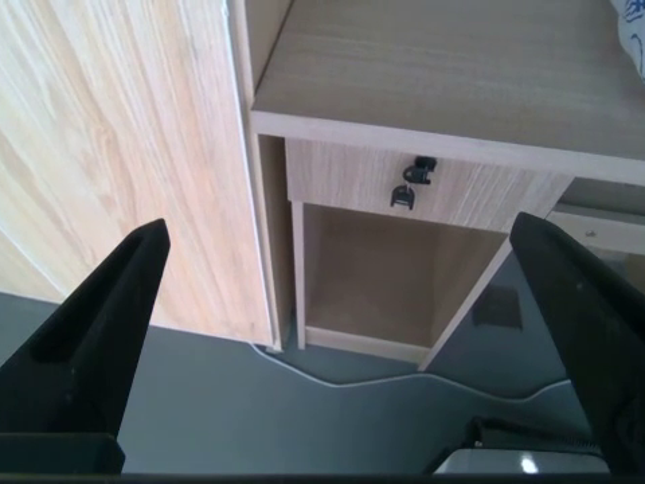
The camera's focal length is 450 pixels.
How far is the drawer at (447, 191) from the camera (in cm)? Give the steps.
True size: about 29.3 cm
Edge pixels: (288, 170), (553, 206)
Apparent size = sqrt((553 - 288)^2 + (206 - 170)^2) = 267 px
Depth = focal length * true size / apparent size = 450 * 29.3 / 267 = 49.4 cm
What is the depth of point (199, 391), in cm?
99.9
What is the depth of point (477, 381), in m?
1.000
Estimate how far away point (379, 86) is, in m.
0.445
